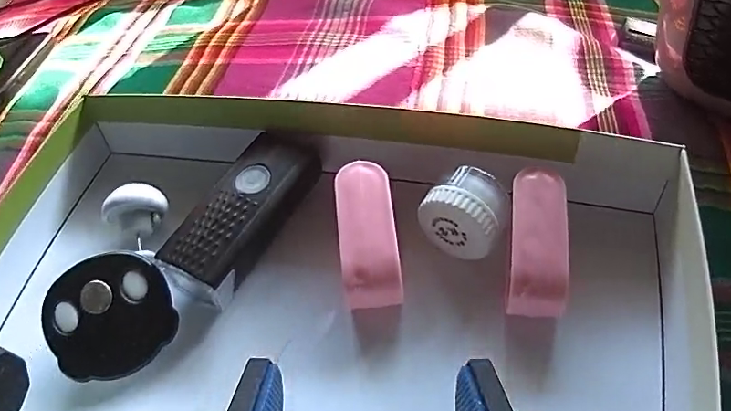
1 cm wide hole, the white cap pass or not No.
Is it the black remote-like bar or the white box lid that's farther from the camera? The black remote-like bar.
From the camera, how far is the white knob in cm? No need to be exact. About 19 cm.
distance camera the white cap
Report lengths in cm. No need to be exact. About 17 cm.
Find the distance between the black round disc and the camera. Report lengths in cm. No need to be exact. About 17 cm.
